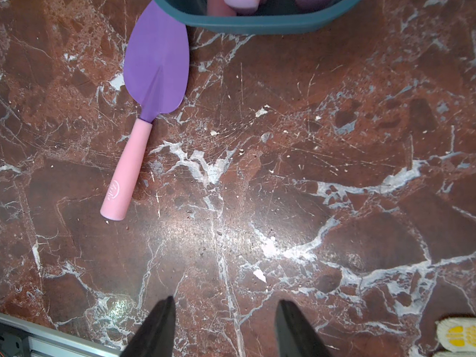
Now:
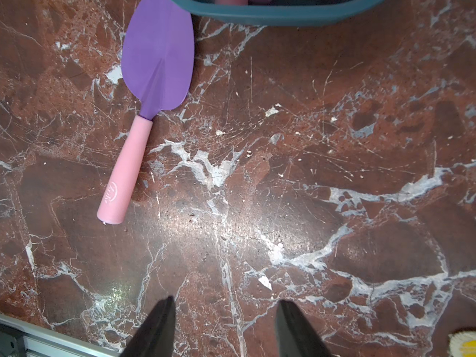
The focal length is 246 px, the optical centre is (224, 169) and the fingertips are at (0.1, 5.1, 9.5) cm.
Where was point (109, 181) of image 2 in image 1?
[112, 180]
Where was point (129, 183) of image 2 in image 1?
[130, 181]
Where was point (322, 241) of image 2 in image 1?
[312, 233]
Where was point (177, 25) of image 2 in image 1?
[172, 35]
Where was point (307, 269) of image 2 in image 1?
[298, 261]
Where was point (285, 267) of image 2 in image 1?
[278, 259]
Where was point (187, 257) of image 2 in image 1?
[185, 253]
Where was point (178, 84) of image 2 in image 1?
[175, 89]
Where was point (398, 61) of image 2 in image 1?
[373, 63]
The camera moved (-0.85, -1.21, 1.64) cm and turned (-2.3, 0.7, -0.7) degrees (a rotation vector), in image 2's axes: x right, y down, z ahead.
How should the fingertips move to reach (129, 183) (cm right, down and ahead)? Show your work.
Match in image 1: (130, 181)
Lens distortion: small
Without the rotation = (130, 181) rotated by (2.3, -0.7, 0.7) degrees = (127, 170)
Parallax in y = 170 - 183 = -13 px
Pixels from centre = 170 - 169 = 1 px
Depth = (focal length * move down - pixels from centre * move ahead) / parallax = (246 * (-1.21) - 1 * 1.64) / (-13) = (-297.66 - 1.64) / (-13) = -299.3 / (-13) = 23.0 cm
Right of the camera = (x - centre x) * depth / focal length = (129 - 224) * 23.0 / 246 = -8.9 cm
Down from the camera = (y - centre y) * depth / focal length = (183 - 169) * 23.0 / 246 = 1.3 cm
Offset = (right, down, depth) - fingertips = (-8.9, 1.3, 23.0) - (0.1, 5.1, 9.5) = (-9.0, -3.8, 13.5) cm
If I closed now, would that point be between the fingertips? no
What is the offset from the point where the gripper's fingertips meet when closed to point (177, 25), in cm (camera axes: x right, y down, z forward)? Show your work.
Match in image 1: (172, 35)
Lens distortion: small
Without the rotation = (172, 35) rotated by (2.3, -0.7, 0.7) degrees = (169, 21)
Parallax in x = 169 - 177 = -8 px, too small to triangulate
Depth by eye: about 20.7 cm
Right of the camera: about -4.0 cm
Down from the camera: about -11.3 cm
Offset = (right, down, depth) - fingertips = (-4.0, -11.3, 20.7) - (0.1, 5.1, 9.5) = (-4.1, -16.4, 11.2) cm
If I closed now, would that point be between the fingertips? no
